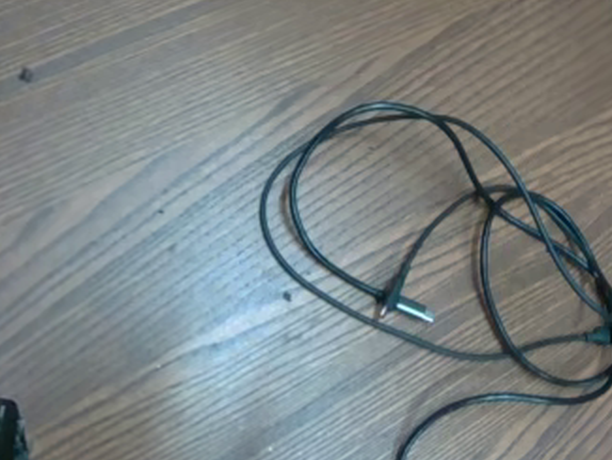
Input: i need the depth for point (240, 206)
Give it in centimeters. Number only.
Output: 42.2
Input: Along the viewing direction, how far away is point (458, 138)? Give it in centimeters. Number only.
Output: 46.7
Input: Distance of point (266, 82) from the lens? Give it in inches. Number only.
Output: 17.6
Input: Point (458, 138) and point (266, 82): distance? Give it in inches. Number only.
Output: 6.0
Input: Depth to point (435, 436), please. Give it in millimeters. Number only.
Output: 413
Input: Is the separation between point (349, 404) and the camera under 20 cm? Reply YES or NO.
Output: NO
